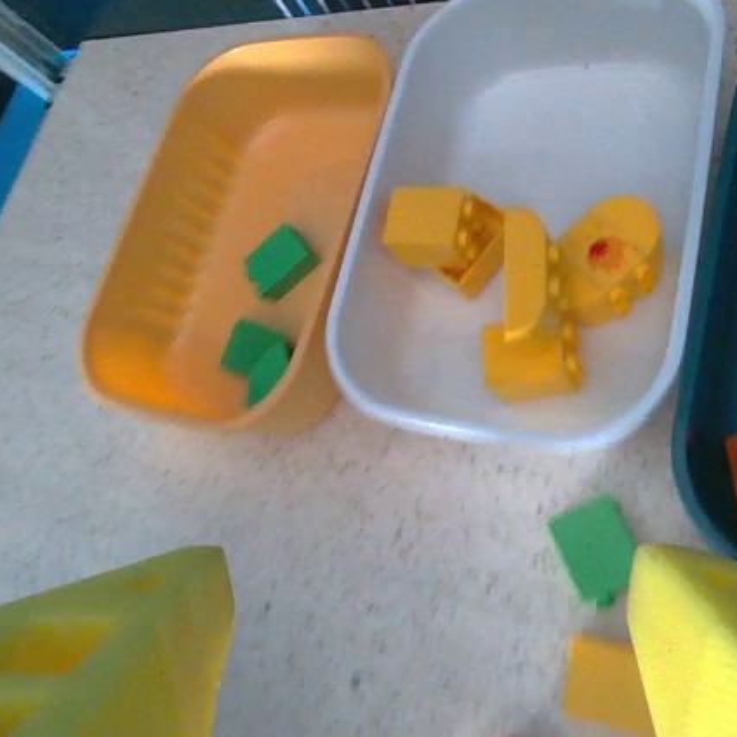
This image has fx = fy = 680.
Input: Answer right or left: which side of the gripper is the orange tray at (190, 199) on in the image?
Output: left
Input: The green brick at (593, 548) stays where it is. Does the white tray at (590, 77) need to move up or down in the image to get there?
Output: down
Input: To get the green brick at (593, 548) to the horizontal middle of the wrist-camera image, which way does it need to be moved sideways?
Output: left
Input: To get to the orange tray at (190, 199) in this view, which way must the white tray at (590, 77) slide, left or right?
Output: left
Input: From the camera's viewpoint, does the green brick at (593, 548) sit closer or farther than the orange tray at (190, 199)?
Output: closer
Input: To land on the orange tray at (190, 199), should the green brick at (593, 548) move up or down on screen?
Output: up
